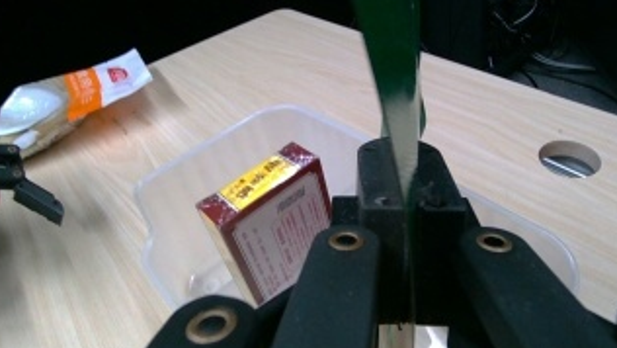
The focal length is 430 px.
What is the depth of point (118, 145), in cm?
47.4
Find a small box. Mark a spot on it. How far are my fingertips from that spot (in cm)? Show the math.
Where the fingertips would meet: pixel (386, 165), depth ≈ 11.2 cm
Small box: pixel (266, 214), depth ≈ 19.9 cm
Ahead = object depth − fingertip depth = 19.9 − 11.2 = 8.7 cm
Right of the fingertips ≈ -4.9 cm
Down from the fingertips ≈ 2.8 cm
Straight-line distance = √(ahead² + right² + down²) = √(8.7² + (-4.9)² + 2.8²) = 10.4 cm
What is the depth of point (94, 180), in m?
0.428
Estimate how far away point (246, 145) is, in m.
0.320
